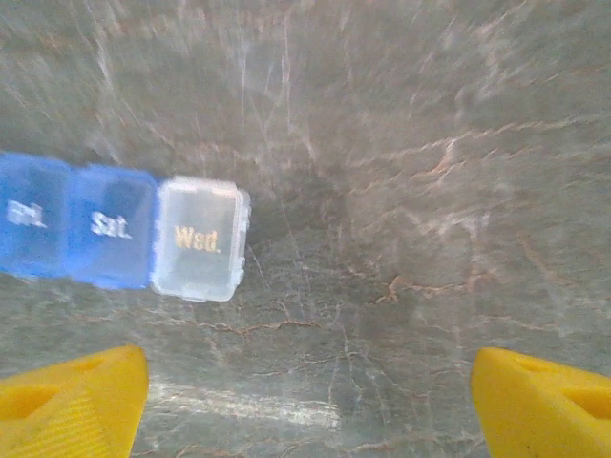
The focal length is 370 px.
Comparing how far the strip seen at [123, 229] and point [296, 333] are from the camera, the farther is point [296, 333].
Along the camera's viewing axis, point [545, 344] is 0.151 metres out.
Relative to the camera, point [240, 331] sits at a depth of 0.150 metres.
